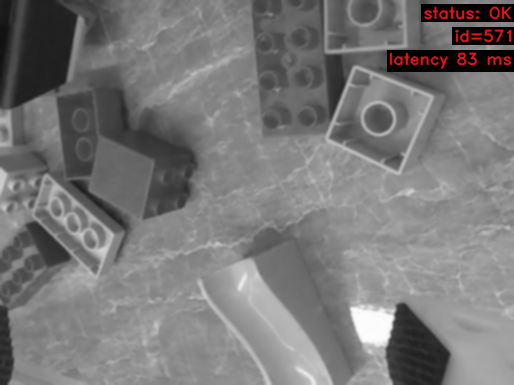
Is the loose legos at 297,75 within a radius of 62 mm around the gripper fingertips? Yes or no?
No

